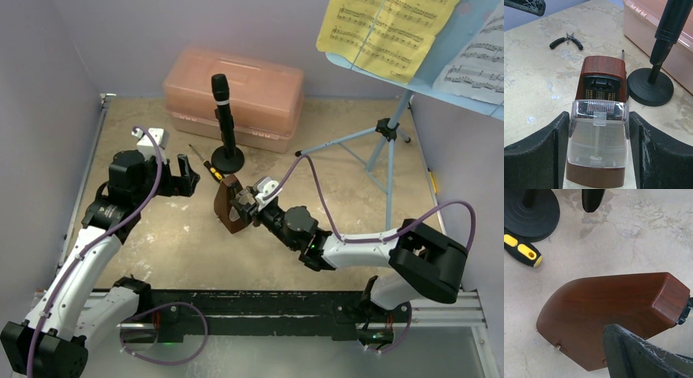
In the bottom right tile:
What's the depth of the yellow-handled screwdriver at [510, 246] in this frame? [centimetres] Format: JSON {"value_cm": 34.0}
Find the distance between the metronome at [611, 311] and the camera. [centimetres] Format: JSON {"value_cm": 23.4}
Does the camera see pixel [519, 347] at a greater distance than pixel [673, 299]? Format: JSON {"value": true}
Pixel [508, 357] or pixel [541, 278]: which one is farther away from the camera? Format: JSON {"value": "pixel [541, 278]"}
If I'm looking through this camera, how far away is pixel [560, 346]? [centimetres] Format: JSON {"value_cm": 34.0}
How far from the camera would you say pixel [662, 334] is? [centimetres] Format: JSON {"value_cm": 44.5}
